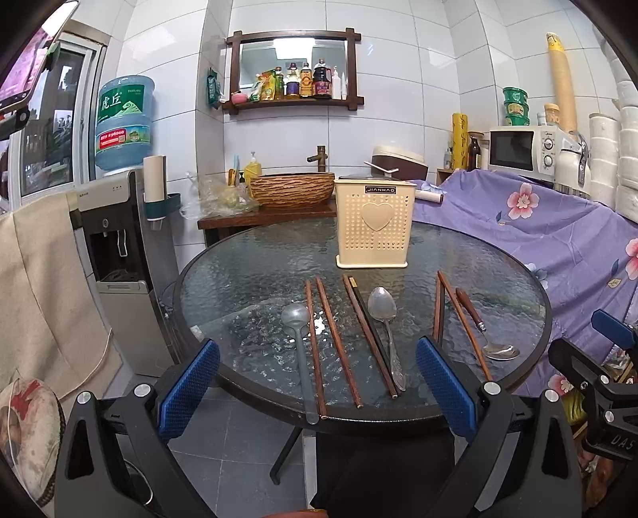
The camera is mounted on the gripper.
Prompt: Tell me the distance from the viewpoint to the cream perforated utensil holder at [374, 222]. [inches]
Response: 16.1

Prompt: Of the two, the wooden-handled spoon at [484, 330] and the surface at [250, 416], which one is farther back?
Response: surface at [250, 416]

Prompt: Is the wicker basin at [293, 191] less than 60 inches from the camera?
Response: Yep

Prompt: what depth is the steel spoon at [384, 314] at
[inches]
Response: 11.6

